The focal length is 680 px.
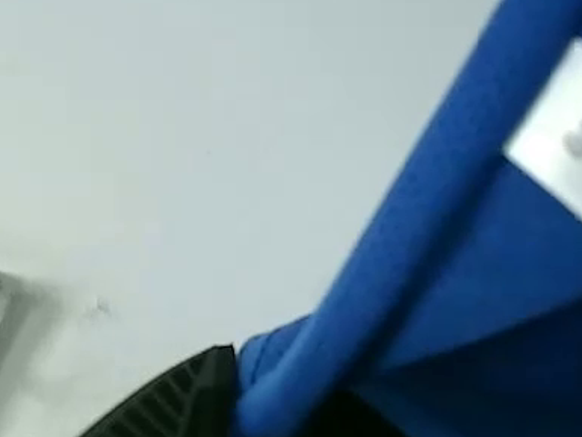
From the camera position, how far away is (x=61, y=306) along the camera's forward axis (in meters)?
0.538

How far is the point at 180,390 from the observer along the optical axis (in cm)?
11.6

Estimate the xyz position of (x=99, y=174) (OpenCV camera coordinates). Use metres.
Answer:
(-0.134, -0.031, 0.477)

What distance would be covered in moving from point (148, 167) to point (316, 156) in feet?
0.381

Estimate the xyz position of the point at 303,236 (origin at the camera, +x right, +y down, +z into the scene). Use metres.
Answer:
(0.009, 0.013, 0.497)

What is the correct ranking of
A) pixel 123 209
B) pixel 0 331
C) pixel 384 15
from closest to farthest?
pixel 384 15 < pixel 123 209 < pixel 0 331

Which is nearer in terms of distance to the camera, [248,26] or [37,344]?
[248,26]

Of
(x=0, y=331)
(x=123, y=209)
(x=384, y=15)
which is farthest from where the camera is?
(x=0, y=331)

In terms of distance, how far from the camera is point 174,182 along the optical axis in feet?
1.562

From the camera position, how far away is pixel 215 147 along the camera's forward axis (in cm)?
45.8

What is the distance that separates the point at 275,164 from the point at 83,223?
0.498 ft

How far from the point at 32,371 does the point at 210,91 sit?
303mm

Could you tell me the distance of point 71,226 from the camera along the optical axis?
501 mm

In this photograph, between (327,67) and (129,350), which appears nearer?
(327,67)

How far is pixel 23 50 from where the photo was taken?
0.429 m

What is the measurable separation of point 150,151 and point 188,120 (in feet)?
0.124

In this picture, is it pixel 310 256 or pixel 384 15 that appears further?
pixel 310 256

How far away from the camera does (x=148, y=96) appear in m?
0.440

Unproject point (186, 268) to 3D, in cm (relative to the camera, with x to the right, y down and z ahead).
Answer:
(-8.0, 3.8, 51.8)

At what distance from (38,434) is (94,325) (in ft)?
0.482

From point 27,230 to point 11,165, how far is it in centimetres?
5.4

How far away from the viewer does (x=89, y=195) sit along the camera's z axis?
0.486 metres

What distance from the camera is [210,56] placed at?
420 mm
